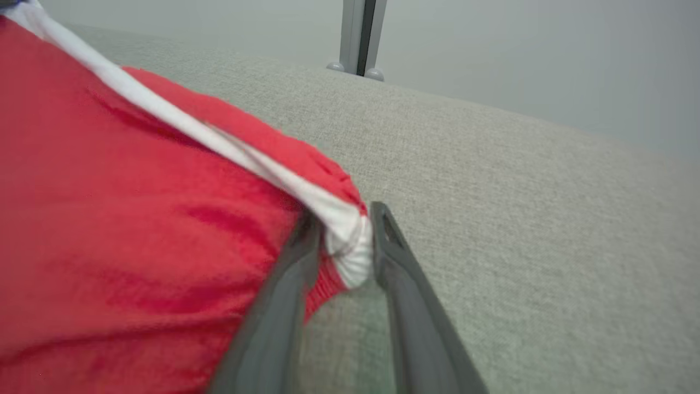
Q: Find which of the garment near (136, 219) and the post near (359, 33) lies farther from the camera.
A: post
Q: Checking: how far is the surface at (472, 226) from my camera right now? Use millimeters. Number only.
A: 126
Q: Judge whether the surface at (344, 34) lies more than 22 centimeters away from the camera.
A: yes
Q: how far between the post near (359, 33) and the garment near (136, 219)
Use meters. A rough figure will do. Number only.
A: 0.49
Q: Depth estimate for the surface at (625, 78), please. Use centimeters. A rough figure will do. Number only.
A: 40
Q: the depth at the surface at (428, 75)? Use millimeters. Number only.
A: 491
